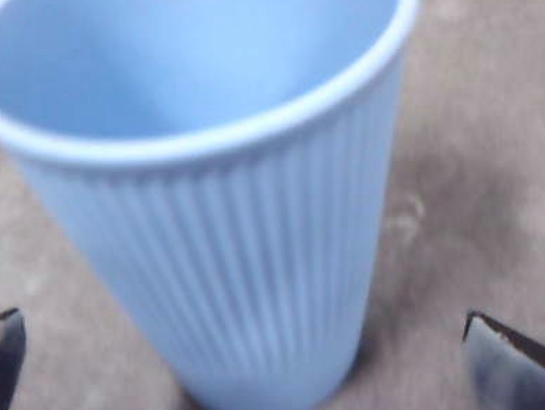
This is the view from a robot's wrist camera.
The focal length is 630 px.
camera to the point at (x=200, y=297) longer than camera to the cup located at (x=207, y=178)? yes
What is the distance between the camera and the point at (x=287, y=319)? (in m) 0.129 m
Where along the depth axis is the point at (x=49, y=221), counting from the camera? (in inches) 9.2 in
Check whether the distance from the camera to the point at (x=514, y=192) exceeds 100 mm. yes
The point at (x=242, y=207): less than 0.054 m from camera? no
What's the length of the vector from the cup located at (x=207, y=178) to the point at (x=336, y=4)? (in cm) 6.4 cm
